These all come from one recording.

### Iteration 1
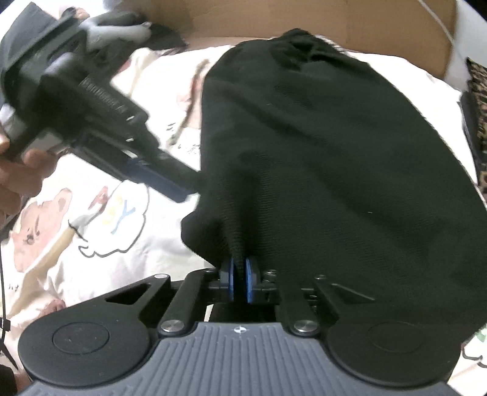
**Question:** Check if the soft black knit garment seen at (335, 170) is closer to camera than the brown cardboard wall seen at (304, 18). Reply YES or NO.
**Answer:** YES

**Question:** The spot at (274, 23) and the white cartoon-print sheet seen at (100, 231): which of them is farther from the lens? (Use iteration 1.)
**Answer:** The spot at (274, 23)


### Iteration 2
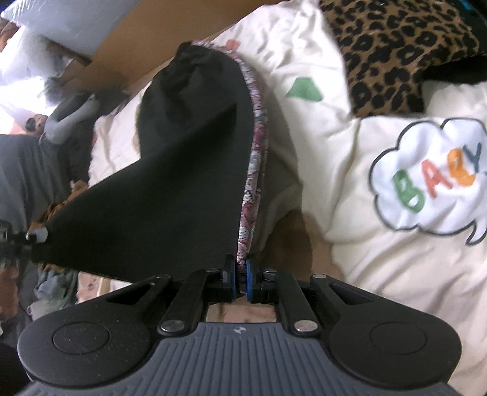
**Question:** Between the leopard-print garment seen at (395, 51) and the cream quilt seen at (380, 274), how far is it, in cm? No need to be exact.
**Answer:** 24 centimeters

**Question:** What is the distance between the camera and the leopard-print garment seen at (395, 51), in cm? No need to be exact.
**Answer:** 16 centimeters

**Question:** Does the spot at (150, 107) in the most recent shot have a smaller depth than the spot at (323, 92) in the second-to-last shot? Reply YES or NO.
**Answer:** NO

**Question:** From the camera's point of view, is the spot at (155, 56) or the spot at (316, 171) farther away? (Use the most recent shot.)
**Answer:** The spot at (155, 56)

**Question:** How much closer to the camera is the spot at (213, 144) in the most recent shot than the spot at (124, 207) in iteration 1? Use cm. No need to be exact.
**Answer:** 12 centimeters

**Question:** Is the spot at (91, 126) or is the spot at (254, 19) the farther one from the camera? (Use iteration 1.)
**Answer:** The spot at (254, 19)

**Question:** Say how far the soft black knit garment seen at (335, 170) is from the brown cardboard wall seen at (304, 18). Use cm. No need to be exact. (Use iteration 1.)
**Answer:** 46 centimeters

